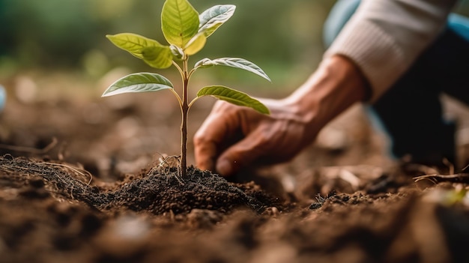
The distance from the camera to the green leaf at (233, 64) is 22.5 inches.
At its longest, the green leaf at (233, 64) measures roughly 2.4 inches.
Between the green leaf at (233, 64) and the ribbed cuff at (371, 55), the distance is 9.4 inches.
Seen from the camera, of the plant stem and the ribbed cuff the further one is the ribbed cuff.
